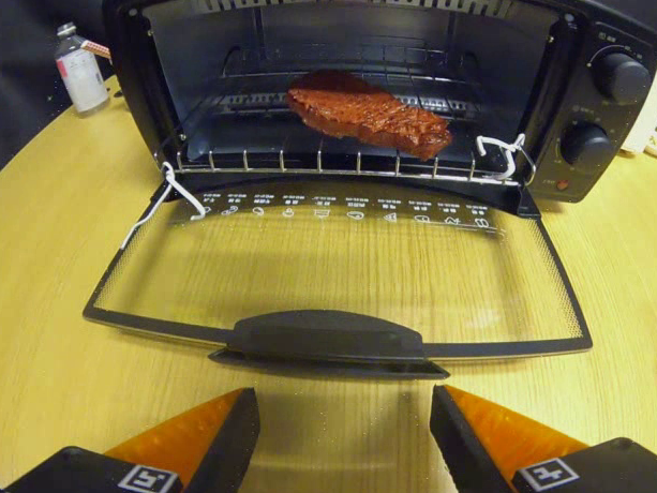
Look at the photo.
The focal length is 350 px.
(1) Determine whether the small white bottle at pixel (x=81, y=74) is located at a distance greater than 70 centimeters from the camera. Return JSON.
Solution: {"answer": false}
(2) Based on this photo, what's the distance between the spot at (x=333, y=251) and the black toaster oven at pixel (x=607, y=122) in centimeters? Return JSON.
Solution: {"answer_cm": 21.1}
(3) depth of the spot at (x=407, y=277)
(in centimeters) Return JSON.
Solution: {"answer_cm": 21.4}
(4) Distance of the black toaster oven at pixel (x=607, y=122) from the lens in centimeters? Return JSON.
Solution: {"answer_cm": 15.8}
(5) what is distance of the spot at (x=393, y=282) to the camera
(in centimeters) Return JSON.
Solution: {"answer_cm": 21.1}
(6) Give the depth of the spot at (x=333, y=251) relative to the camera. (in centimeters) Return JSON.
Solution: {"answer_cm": 23.0}
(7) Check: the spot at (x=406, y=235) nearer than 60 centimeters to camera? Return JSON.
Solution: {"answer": true}
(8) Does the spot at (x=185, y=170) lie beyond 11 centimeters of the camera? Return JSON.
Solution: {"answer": true}
